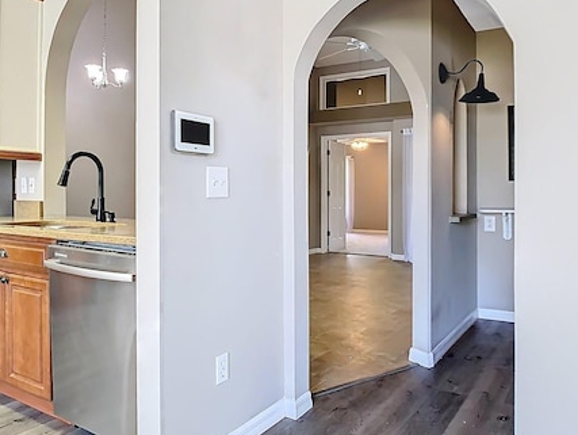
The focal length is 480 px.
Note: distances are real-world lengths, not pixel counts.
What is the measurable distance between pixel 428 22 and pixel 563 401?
2.33 metres

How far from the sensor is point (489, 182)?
416cm

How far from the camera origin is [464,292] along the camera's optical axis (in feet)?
12.8

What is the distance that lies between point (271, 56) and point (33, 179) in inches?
78.4

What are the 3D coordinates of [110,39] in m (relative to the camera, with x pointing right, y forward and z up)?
(-1.74, 4.69, 1.74)

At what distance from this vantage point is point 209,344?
197 cm

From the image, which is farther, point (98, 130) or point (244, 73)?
point (98, 130)

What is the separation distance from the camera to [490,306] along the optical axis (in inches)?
165

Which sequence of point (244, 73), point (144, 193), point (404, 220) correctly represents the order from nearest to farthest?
point (144, 193), point (244, 73), point (404, 220)

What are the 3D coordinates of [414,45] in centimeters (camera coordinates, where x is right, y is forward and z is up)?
(82, 305, 112)

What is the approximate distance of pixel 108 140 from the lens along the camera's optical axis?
473 centimetres

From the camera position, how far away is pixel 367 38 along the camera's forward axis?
3.07 metres

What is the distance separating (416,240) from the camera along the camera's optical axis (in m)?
3.16

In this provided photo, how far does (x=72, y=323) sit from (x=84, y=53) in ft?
10.8

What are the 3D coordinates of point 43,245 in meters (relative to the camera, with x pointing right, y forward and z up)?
(-1.12, 2.24, -0.13)

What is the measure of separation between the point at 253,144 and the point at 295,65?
47 cm

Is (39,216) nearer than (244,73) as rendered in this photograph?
No

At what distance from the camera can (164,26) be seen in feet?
5.66

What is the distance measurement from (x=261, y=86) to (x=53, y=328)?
4.74 ft

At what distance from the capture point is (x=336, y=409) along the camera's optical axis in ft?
8.15

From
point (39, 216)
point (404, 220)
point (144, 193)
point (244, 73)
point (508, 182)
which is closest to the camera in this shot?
point (144, 193)

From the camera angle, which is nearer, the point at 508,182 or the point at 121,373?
the point at 121,373

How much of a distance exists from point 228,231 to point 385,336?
214 cm
